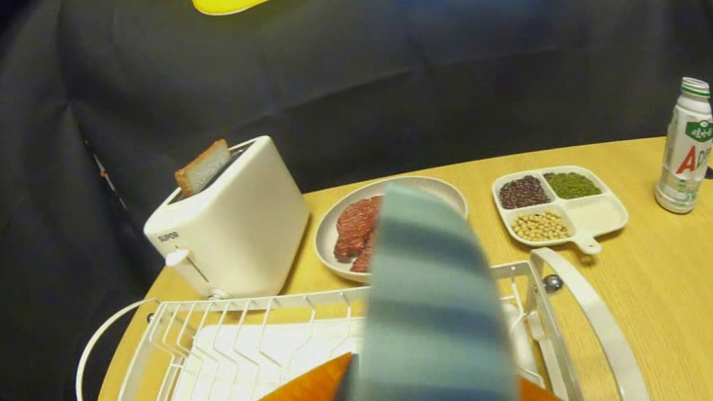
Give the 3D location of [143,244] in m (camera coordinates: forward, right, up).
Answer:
(0.793, -0.648, -0.126)

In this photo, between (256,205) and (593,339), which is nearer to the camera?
(593,339)

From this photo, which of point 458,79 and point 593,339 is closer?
point 593,339

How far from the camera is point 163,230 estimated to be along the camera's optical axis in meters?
0.289

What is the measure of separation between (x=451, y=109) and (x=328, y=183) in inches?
11.82

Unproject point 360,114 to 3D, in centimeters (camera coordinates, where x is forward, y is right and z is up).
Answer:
(59.1, 0.3, 18.9)

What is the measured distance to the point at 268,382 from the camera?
9.92 inches

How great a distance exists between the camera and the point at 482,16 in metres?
0.468

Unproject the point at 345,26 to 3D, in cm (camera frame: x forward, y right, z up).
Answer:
(51.1, -3.5, 37.0)

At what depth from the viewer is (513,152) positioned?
589mm

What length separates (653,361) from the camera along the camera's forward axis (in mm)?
136

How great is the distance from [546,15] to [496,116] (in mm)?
280

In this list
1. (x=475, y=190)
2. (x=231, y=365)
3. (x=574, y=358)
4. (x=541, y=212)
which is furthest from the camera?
(x=475, y=190)

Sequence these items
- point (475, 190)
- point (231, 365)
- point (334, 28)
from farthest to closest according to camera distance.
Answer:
point (334, 28), point (475, 190), point (231, 365)

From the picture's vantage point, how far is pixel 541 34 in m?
0.463

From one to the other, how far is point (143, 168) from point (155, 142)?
0.308 feet

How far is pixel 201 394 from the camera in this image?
253mm

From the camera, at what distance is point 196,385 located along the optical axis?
0.870ft

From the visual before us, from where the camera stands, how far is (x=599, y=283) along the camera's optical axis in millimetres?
230

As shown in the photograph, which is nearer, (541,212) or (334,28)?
(541,212)

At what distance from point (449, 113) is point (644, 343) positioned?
53.2 cm

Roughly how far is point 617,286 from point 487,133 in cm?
43.8

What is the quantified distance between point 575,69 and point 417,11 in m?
0.338
